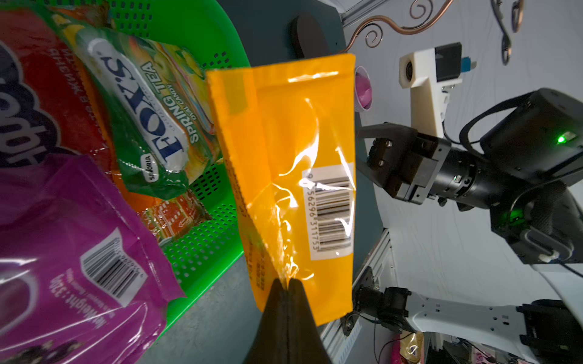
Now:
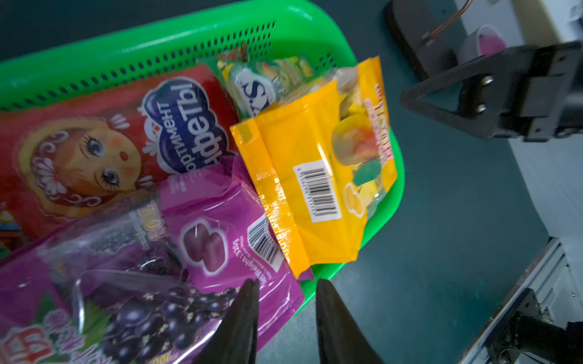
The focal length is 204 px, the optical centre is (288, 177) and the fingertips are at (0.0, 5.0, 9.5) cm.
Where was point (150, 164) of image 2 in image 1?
out of view
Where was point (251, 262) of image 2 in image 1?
[83, 301]
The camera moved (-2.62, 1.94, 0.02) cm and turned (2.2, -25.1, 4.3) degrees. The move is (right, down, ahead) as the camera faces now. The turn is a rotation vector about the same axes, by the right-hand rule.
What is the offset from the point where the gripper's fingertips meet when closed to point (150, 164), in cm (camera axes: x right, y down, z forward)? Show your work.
In image 1: out of view, so can't triangulate
Estimated depth ~ 15.8 cm
Right of the camera = (x - centre x) * depth / focal length = (150 - 288) * 15.8 / 204 = -10.7 cm
Down from the camera = (y - centre y) * depth / focal length = (164 - 177) * 15.8 / 204 = -1.0 cm
From the fingertips = (right, down, depth) - fingertips = (-10.7, -1.0, 15.8) - (0.0, 5.0, 9.5) = (-10.7, -6.0, 6.3) cm
Between the fingers? no
